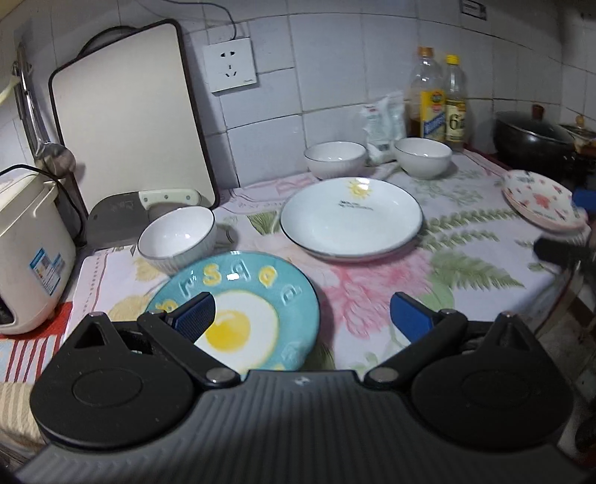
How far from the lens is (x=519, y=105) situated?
0.65 m

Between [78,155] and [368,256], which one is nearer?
[368,256]

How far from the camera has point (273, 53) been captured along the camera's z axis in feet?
1.42

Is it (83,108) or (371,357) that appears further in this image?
(83,108)

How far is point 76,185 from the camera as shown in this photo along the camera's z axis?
1.295ft

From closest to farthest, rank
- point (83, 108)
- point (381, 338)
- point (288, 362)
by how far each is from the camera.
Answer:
1. point (288, 362)
2. point (381, 338)
3. point (83, 108)

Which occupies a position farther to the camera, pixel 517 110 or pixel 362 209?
pixel 517 110

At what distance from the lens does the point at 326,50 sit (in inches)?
17.89

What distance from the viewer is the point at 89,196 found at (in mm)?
411

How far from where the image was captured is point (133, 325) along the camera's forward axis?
0.285 ft

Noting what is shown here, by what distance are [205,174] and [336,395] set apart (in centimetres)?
46.7

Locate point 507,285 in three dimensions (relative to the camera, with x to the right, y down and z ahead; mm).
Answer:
(257, 70, 269)

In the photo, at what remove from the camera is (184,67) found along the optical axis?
0.38m

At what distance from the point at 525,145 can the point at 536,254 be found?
1.122ft

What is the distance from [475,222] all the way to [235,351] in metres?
0.38

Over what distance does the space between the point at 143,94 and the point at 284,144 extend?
0.29 metres

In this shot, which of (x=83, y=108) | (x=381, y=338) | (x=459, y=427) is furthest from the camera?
(x=83, y=108)

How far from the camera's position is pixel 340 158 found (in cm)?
55.0

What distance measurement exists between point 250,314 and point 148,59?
0.43 m

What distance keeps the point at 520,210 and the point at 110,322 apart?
1.723ft

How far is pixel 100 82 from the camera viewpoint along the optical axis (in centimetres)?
33.6

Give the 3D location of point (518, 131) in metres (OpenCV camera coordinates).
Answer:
(0.512, -0.229, 0.471)

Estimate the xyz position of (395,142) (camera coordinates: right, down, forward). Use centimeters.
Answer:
(19.3, -17.5, 52.1)
